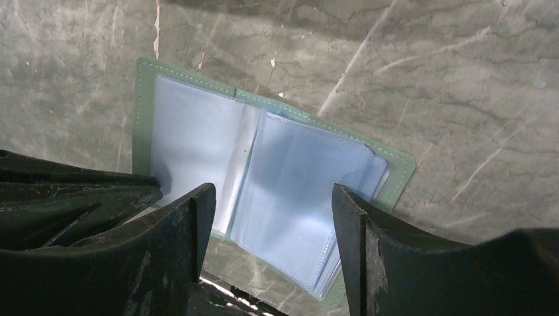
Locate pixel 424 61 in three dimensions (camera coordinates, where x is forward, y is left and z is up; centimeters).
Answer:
(12.6, -6.2, 4.2)

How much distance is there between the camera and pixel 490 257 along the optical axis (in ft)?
0.135

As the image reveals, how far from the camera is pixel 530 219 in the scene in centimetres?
12.5

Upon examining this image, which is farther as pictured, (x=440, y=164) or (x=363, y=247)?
(x=440, y=164)

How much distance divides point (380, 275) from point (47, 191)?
155mm

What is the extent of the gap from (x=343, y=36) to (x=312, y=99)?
34 millimetres

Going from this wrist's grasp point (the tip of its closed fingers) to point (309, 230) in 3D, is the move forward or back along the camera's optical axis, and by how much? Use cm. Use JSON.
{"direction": "forward", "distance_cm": 2.2}

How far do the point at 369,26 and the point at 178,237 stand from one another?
4.77 inches

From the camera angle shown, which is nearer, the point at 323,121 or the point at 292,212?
the point at 323,121

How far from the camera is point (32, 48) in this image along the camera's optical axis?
0.781ft

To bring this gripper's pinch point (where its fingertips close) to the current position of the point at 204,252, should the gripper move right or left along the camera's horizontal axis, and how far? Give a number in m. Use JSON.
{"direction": "left", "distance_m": 0.033}

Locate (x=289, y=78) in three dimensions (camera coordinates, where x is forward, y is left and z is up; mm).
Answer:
(153, -2, 42)

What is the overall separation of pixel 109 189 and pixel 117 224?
30 mm

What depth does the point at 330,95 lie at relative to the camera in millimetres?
147

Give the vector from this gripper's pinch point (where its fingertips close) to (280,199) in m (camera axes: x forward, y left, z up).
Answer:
(0.024, -0.003, -0.007)

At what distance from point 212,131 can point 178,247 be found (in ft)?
0.304

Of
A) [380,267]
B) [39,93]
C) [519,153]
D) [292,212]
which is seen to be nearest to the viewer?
[380,267]

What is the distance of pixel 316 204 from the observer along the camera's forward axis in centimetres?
16.5

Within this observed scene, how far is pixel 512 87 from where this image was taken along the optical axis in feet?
0.379

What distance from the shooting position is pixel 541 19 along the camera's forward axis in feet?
0.351

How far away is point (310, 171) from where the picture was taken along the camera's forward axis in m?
0.161

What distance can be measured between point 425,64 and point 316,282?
14.0cm

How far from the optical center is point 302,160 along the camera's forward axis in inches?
6.36

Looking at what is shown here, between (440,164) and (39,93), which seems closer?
(440,164)

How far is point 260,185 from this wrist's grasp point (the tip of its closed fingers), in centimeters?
2.9

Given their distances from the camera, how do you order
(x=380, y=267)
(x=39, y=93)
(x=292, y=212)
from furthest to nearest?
(x=39, y=93) > (x=292, y=212) > (x=380, y=267)

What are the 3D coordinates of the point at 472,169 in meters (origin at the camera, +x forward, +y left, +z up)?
(0.129, -0.086, -0.006)
